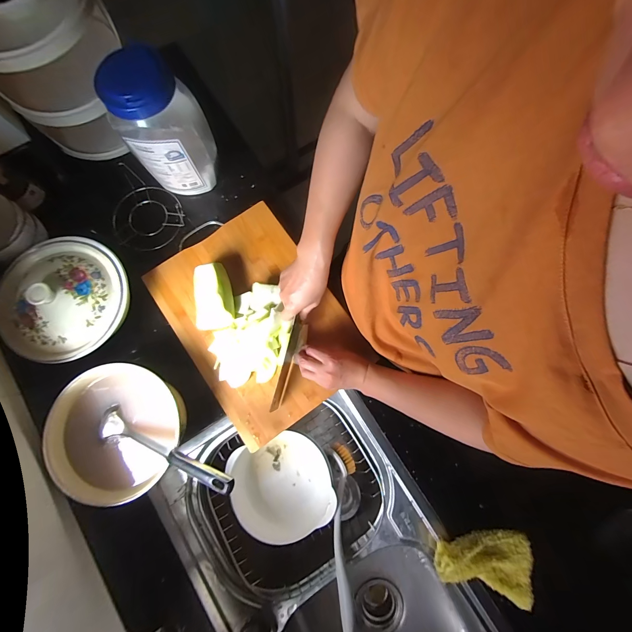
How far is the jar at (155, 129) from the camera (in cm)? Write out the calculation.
Edges: (112, 52), (212, 190)
Physical size ≈ 30.9 cm
Apparent size = sqrt((212 - 112)^2 + (190 - 52)^2) = 170 px
Focal length ≈ 290 px
Depth = focal length * physical size / apparent size = 290 * 30.9 / 170 = 52.7 cm
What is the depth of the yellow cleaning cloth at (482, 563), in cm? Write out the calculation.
Edges: (436, 542), (532, 575)
Physical size ≈ 16.7 cm
Apparent size = sqrt((532 - 436)^2 + (575 - 542)^2) = 102 px
Depth = focal length * physical size / apparent size = 290 * 16.7 / 102 = 47.5 cm
